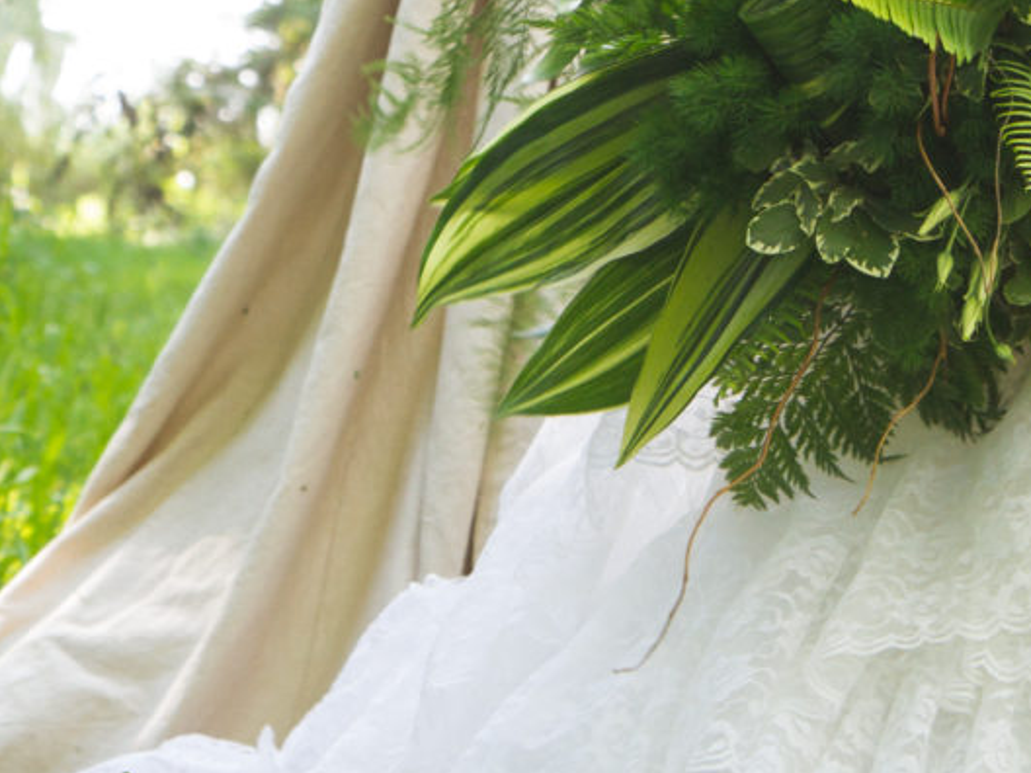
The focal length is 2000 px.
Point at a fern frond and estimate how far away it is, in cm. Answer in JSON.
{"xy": [936, 4], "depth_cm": 96.5}
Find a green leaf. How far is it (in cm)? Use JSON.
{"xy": [553, 188], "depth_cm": 110.6}
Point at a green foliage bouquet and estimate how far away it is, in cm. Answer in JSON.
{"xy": [899, 125], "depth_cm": 103.1}
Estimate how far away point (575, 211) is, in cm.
111.2
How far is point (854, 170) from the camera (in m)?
1.05
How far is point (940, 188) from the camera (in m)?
1.02
